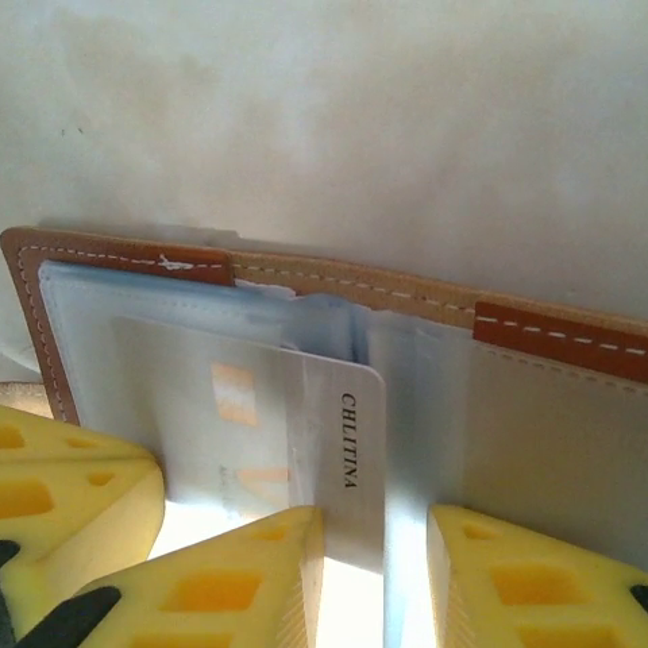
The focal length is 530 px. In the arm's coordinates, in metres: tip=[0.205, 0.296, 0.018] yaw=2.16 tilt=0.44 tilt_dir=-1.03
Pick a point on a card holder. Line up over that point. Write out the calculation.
Card holder: at (640, 442)
Going straight down, the gripper lands at: (376, 530)
Error right in the image ≈ 0.038 m
Error up in the image ≈ 0.028 m
Image right, in the arm's axes = (cos(yaw), sin(yaw)) = (cos(2.16), sin(2.16)) = (-0.556, 0.831)
Image up, in the arm's axes = (-sin(yaw), cos(yaw)) = (-0.831, -0.556)
Move = error right × image right + error up × image up = 0.038 × (-0.556, 0.831) + 0.028 × (-0.831, -0.556) = (-0.044, 0.016) m
Target = tip + move = (0.205, 0.296) + (-0.044, 0.016) = (0.161, 0.312) m
Distance to move = √((-0.044)² + 0.016²) = 0.047 m
Lined up before the move (within 0.02 m)? 0.047 ≥ 0.02, so no
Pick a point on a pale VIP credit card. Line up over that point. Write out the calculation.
Pale VIP credit card: at (262, 428)
Going straight down, the gripper lands at: (376, 530)
Error right in the image ≈ -0.021 m
Error up in the image ≈ 0.016 m
Image right, in the arm's axes = (cos(yaw), sin(yaw)) = (cos(2.16), sin(2.16)) = (-0.556, 0.831)
Image up, in the arm's axes = (-sin(yaw), cos(yaw)) = (-0.831, -0.556)
Move = error right × image right + error up × image up = -0.021 × (-0.556, 0.831) + 0.016 × (-0.831, -0.556) = (-0.002, -0.026) m
Target = tip + move = (0.205, 0.296) + (-0.002, -0.026) = (0.203, 0.270) m
Distance to move = √((-0.002)² + (-0.026)²) = 0.026 m
Lined up before the move (within 0.02 m)? 0.026 ≥ 0.02, so no
